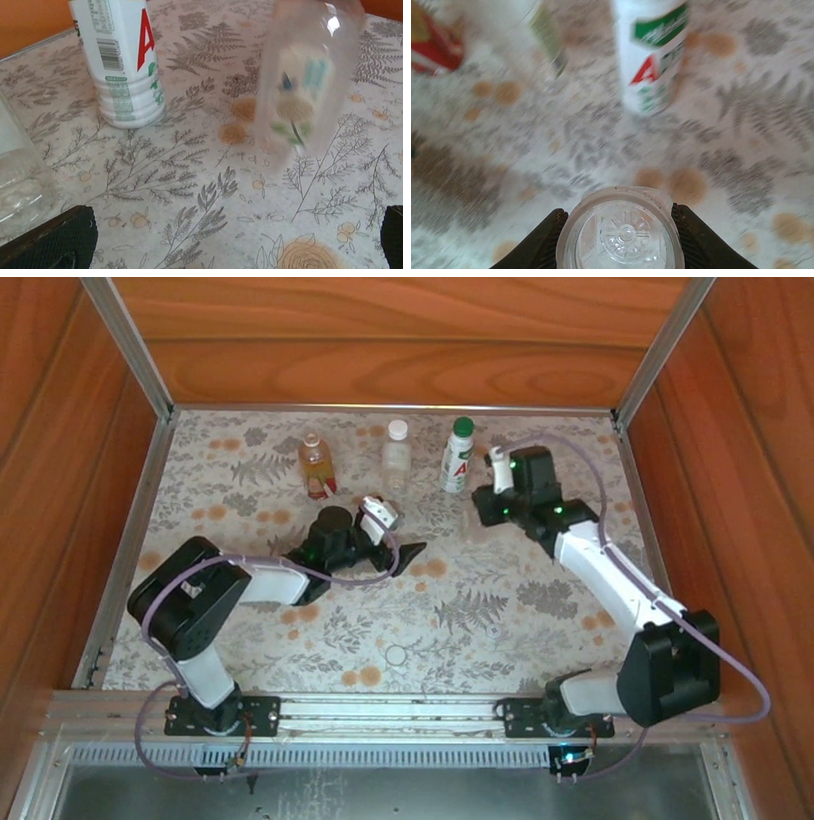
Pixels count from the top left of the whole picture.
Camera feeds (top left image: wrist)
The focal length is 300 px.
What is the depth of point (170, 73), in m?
0.378
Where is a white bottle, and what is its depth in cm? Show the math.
Location: (114, 34)
Edges: (78, 36), (149, 18)
Span in pixels = √((149 − 78)² + (36 − 18)²) = 73 px
Real span ≈ 5.7 cm
Depth = focal length × real span ÷ span in pixels = 300 × 5.7 ÷ 73 = 23.4 cm
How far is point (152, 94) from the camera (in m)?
0.286
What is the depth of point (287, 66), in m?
0.184
